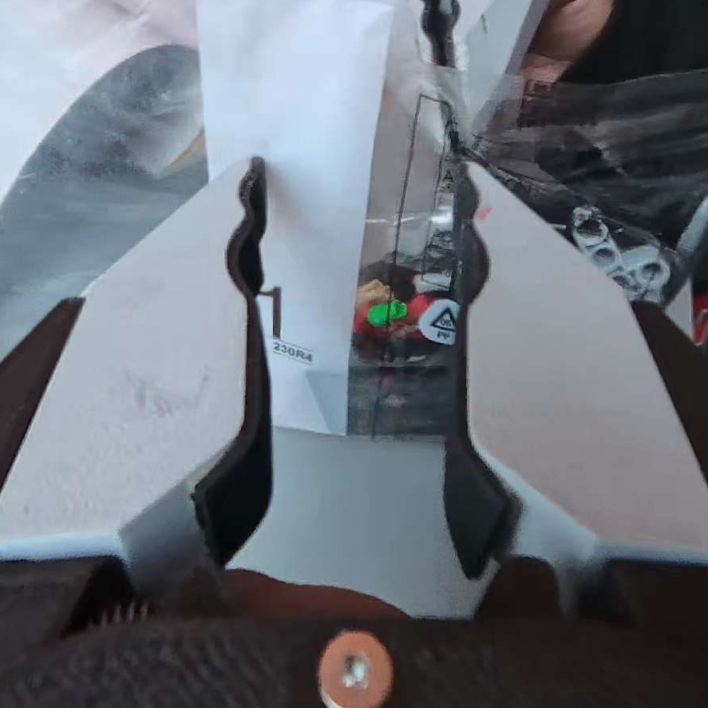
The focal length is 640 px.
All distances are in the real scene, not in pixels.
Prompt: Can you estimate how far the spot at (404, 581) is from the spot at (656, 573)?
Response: 17.0cm

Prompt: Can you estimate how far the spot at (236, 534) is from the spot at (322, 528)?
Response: 15.7cm

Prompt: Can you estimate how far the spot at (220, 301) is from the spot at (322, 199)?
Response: 5.8cm

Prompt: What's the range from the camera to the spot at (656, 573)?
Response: 6.6cm

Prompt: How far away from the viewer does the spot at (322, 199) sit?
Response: 14.2cm

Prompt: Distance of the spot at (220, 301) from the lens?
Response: 9.3cm

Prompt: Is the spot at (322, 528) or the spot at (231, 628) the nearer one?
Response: The spot at (231, 628)

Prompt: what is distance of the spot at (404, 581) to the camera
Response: 22.8cm

